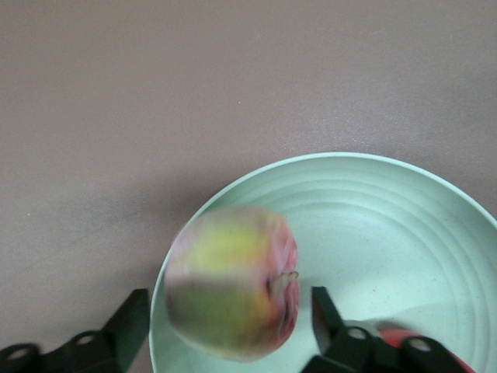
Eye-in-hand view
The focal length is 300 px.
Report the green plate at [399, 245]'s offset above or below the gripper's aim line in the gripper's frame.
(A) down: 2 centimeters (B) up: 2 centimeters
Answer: B
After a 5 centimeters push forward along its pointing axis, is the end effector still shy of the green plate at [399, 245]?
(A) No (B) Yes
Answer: A
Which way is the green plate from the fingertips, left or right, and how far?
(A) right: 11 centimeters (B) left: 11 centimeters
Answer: A
